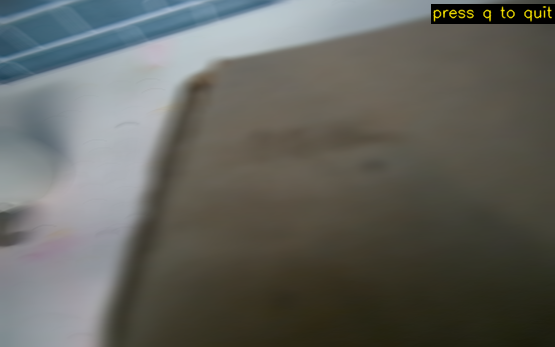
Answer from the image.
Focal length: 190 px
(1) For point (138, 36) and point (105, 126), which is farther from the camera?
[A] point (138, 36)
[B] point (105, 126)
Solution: [A] point (138, 36)
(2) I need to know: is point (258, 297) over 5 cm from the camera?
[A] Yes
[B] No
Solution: [A] Yes
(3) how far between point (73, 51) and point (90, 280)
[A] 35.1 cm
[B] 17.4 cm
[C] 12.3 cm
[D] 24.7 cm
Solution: [A] 35.1 cm
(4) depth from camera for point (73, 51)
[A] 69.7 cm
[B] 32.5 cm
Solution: [B] 32.5 cm
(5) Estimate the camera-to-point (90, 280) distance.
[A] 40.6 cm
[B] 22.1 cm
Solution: [B] 22.1 cm
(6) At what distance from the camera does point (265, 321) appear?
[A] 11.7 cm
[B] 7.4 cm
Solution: [B] 7.4 cm
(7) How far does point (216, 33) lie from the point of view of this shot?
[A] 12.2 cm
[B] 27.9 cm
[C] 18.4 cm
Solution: [B] 27.9 cm
